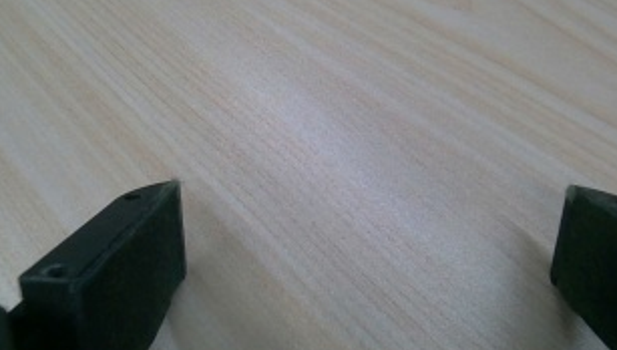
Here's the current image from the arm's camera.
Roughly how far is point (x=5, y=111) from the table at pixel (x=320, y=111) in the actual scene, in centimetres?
9.0 cm
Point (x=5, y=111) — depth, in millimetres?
127 mm
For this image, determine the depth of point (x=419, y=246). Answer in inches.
4.1 in
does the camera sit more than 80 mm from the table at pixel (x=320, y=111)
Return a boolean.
True
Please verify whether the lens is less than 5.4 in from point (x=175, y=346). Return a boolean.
True
